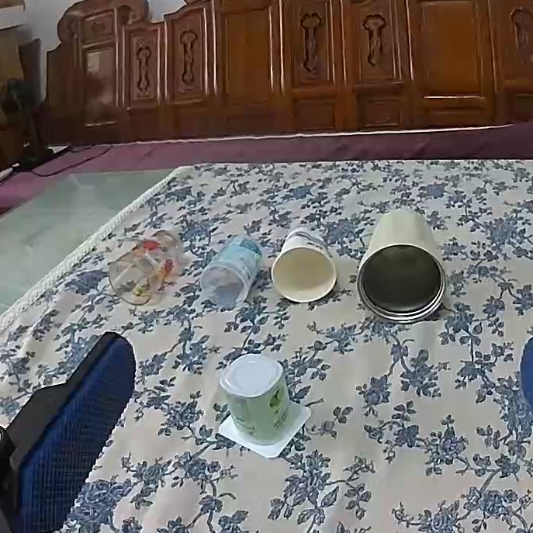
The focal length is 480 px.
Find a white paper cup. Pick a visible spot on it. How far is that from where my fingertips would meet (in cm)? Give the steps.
Where the fingertips would meet: pixel (332, 337), depth: about 12.9 cm
White paper cup: pixel (302, 272), depth: about 53.3 cm
Ahead = object depth - fingertip depth = 53.3 - 12.9 = 40.4 cm
Right of the fingertips: about -3.0 cm
Down from the fingertips: about 3.8 cm
Distance = sqrt(ahead^2 + right^2 + down^2) = sqrt(40.4^2 + (-3.0)^2 + 3.8^2) = 40.7 cm
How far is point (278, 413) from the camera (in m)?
0.353
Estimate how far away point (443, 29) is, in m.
1.434
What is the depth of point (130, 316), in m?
0.542
